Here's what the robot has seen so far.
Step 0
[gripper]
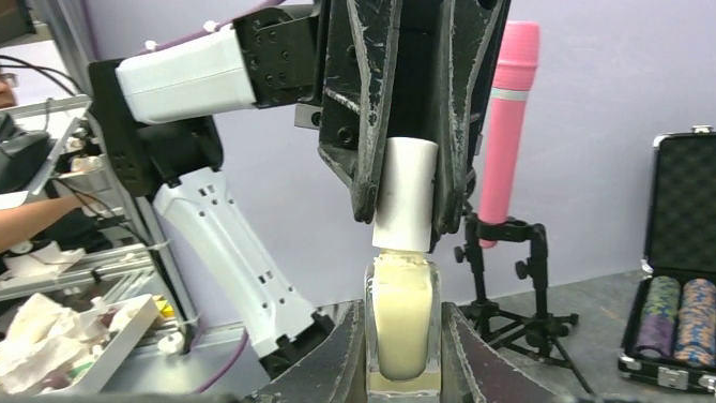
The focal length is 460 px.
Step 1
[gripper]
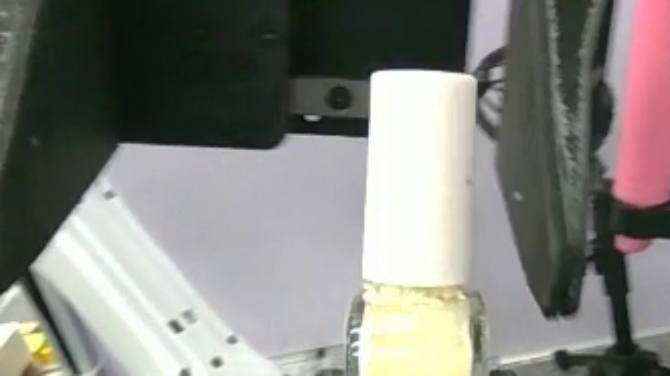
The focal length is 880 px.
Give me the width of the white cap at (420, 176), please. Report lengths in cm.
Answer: 1.5 cm
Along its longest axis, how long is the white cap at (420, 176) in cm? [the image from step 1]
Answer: 3.0 cm
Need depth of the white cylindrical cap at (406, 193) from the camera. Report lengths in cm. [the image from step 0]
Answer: 12.4 cm
